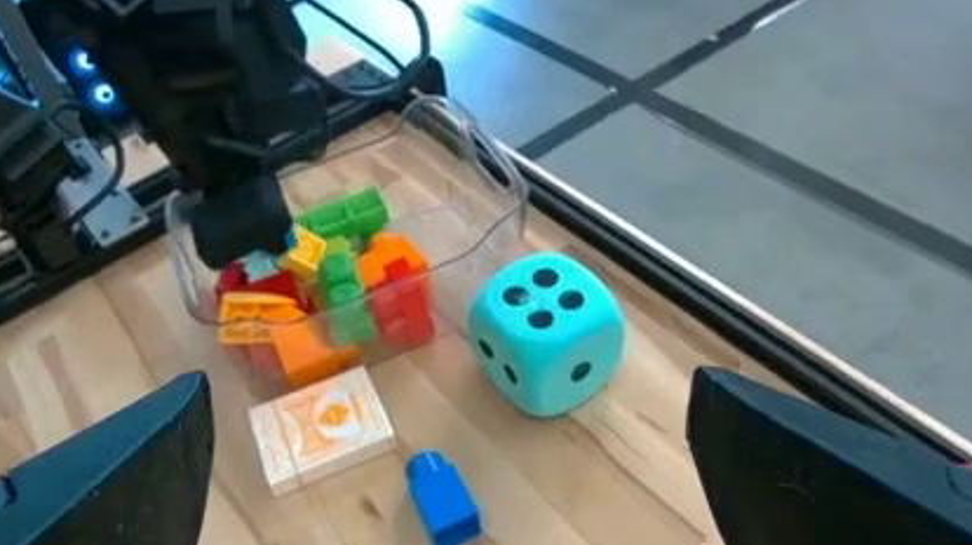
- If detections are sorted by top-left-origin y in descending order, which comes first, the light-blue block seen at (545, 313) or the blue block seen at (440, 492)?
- the blue block
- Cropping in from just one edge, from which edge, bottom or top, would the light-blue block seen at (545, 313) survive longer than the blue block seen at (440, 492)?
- bottom
